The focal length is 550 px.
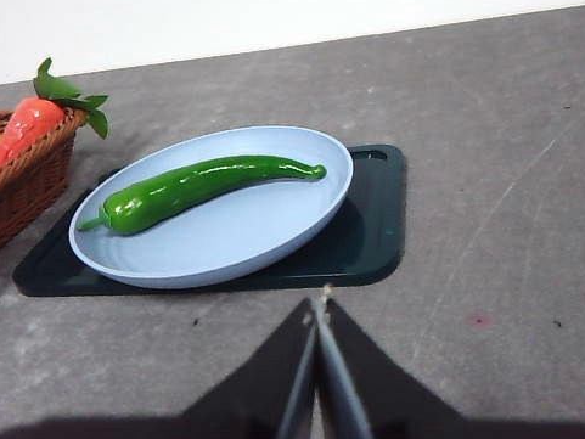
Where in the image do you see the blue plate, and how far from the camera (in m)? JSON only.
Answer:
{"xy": [223, 237], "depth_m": 0.379}

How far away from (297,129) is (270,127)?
1.08 inches

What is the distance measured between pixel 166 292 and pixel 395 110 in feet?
0.921

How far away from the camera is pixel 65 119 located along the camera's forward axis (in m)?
0.473

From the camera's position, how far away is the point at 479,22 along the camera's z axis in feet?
2.209

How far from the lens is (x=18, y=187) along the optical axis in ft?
1.419

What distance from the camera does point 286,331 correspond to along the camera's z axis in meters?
0.109

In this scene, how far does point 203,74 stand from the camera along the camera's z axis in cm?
71.7

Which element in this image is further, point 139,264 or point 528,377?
point 139,264

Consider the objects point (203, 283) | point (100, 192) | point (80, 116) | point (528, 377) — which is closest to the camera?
point (528, 377)

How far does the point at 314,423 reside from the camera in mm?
249

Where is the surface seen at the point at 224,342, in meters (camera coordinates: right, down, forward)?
(-0.037, 0.068, 0.305)

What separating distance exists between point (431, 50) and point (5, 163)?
1.488ft

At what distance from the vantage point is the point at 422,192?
1.271ft

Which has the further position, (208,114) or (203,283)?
(208,114)

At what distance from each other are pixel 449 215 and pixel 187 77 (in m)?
0.472

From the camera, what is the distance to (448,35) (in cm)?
65.3

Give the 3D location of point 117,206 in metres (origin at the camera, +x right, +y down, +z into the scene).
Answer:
(-0.122, -0.009, 0.388)

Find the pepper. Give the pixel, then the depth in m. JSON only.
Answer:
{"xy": [204, 190], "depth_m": 0.412}
